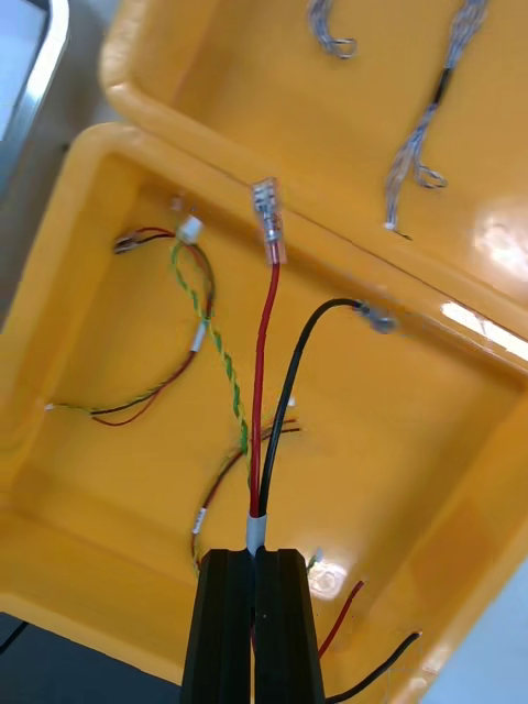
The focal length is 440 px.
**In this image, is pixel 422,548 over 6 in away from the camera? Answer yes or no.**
yes

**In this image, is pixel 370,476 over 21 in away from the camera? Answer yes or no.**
no

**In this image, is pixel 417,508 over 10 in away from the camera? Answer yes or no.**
yes

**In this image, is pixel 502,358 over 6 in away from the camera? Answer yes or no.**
yes

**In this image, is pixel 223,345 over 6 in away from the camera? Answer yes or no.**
yes

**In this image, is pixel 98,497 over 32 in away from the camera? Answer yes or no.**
no

